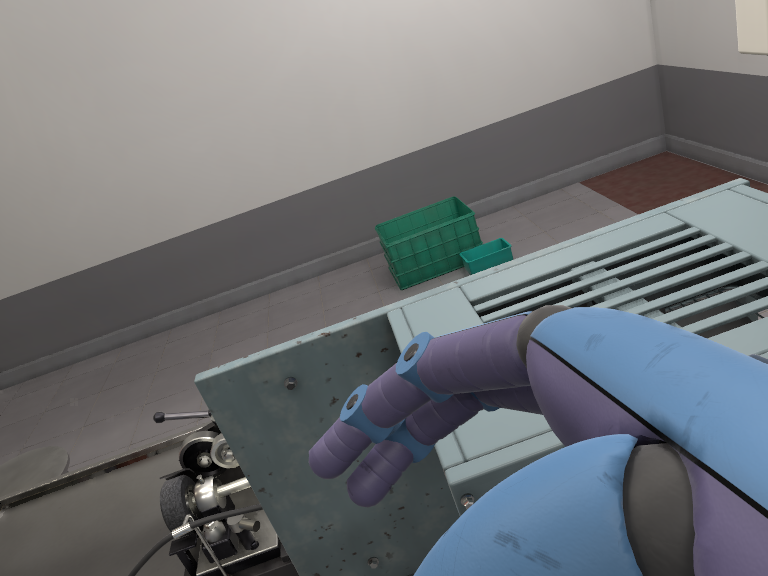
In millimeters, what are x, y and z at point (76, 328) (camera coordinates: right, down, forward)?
(-1760, 232, 3542)

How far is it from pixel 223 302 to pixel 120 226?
0.693m

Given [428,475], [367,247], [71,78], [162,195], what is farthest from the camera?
[367,247]

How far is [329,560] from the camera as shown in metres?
0.569

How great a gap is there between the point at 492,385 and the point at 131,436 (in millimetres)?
2830

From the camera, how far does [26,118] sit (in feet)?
10.100

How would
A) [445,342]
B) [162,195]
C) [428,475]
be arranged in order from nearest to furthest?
[445,342]
[428,475]
[162,195]

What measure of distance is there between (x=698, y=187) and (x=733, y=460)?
3.420 meters

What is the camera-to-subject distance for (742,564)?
66 millimetres

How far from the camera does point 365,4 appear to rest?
311.1cm

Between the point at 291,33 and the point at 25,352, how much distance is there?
233.4 cm

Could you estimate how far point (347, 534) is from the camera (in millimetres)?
560

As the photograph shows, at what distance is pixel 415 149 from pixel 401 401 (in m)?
3.350

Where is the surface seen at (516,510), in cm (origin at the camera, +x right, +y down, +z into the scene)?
(1.9, 3.1, 8.7)

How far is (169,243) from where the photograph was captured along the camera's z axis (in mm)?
3432

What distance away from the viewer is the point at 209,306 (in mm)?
3597

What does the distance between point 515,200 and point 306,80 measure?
53.83 inches

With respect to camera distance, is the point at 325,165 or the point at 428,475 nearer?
the point at 428,475

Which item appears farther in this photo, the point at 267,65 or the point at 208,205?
the point at 208,205

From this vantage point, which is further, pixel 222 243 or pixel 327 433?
pixel 222 243

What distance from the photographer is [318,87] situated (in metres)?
3.231

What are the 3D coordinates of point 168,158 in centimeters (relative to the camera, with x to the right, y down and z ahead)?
(-113.3, -68.1, 325.5)

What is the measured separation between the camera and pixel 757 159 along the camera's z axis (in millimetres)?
2924
